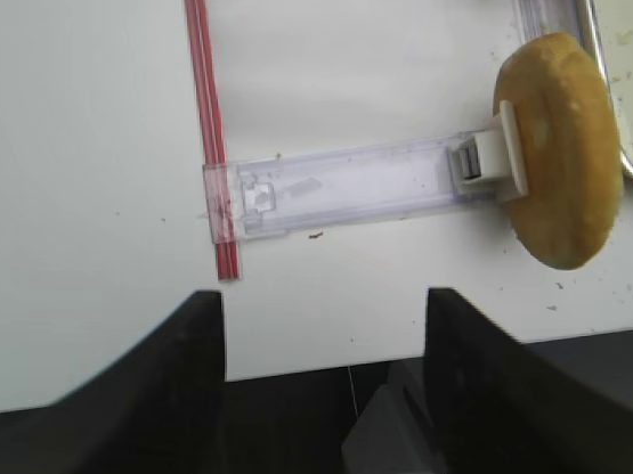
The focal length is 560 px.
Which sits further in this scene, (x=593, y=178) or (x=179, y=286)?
(x=179, y=286)

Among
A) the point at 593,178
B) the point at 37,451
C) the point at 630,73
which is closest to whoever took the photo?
the point at 37,451

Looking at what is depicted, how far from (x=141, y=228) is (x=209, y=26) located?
0.106 meters

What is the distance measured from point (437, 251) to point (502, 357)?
0.622 ft

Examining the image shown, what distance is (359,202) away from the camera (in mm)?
275

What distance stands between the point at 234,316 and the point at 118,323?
0.056 metres

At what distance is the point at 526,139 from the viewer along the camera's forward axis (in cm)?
22.0

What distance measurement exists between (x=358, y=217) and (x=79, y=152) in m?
0.142

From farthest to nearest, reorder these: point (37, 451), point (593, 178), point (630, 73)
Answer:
point (630, 73) > point (593, 178) > point (37, 451)

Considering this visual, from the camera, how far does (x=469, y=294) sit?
274 millimetres

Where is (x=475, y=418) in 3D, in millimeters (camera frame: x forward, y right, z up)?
(91, 25, -29)

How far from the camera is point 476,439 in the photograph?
9.1 cm

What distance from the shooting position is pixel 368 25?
0.276 metres

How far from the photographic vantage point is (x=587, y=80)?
181 mm

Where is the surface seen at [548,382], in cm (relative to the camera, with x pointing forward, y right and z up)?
(8.0, 3.3, -2.0)

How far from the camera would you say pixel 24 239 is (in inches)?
10.91

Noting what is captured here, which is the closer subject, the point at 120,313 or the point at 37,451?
the point at 37,451

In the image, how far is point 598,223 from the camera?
186 mm

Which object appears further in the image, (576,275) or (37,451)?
(576,275)

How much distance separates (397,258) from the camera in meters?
0.274

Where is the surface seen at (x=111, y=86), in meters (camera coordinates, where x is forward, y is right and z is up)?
(0.277, -0.102, 0.076)

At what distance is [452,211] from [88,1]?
8.29 inches

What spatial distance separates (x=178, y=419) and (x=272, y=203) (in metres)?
0.191
